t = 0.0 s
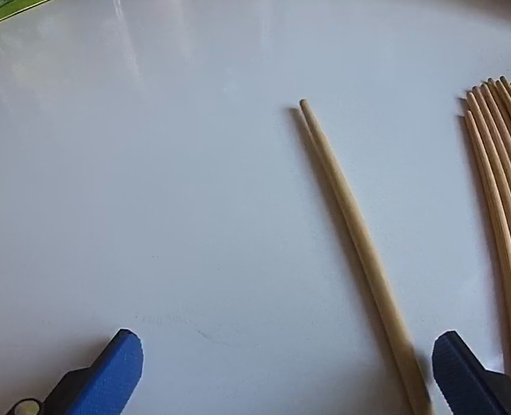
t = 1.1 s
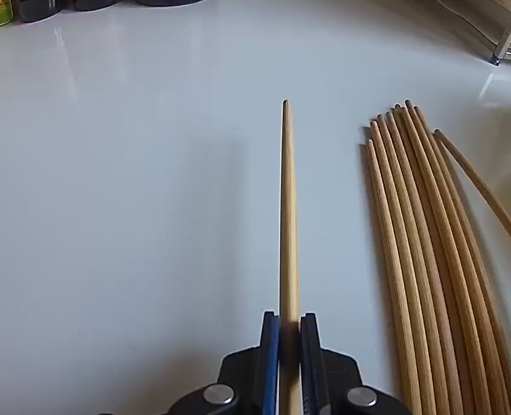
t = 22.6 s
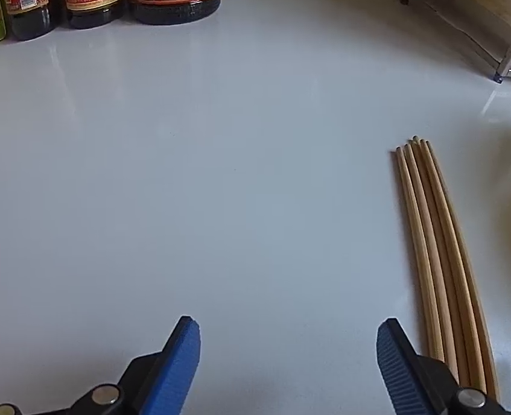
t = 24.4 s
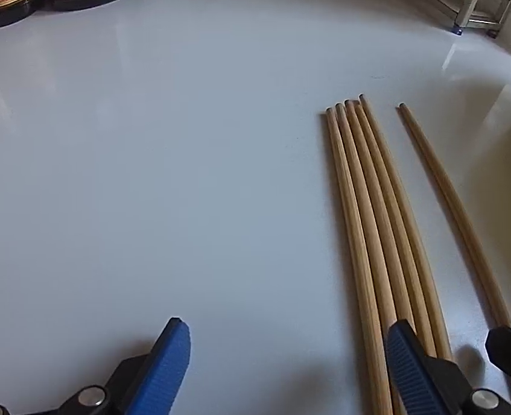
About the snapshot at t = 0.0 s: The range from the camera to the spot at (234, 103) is 19 cm.
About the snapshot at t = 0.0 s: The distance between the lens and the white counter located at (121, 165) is 17 cm.
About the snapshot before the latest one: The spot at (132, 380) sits 8 cm from the camera.
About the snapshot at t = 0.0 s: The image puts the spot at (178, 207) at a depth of 15 cm.
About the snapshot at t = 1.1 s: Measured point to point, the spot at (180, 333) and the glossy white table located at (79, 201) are 9 cm apart.
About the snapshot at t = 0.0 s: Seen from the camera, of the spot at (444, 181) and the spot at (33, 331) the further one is the spot at (444, 181).
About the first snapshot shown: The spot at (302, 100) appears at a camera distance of 19 cm.
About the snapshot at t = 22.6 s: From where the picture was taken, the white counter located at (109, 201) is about 20 cm away.
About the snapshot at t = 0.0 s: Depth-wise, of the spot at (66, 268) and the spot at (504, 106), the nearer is the spot at (66, 268).
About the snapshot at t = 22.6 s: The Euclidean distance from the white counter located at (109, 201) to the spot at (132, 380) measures 13 cm.
